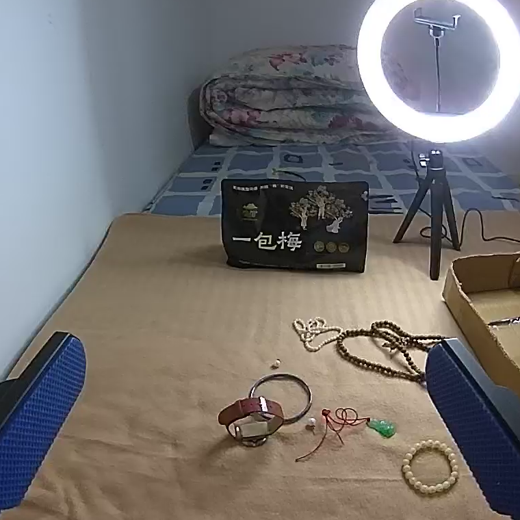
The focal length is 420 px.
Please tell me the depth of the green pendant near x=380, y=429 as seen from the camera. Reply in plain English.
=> 38.7 cm from the camera.
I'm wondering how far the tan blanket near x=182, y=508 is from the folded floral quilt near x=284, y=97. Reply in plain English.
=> Straight line: 124.3 cm.
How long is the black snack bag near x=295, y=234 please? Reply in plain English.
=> Roughly 23.5 cm at its longest.
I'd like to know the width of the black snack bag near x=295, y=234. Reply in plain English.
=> About 14.3 cm across.
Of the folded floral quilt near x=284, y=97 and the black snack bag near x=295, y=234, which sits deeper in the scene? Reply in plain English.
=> I'd go with the folded floral quilt.
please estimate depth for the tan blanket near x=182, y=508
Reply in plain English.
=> 31.9 cm.
